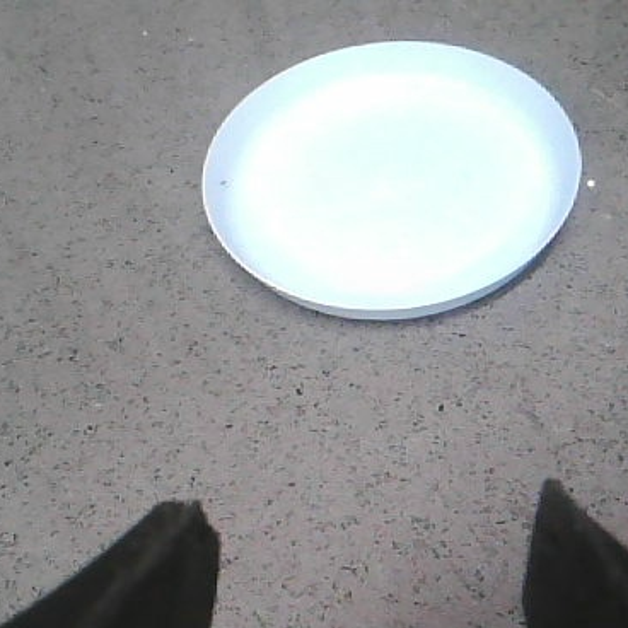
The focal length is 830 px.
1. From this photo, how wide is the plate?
18.2cm.
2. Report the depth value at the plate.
42.5cm.
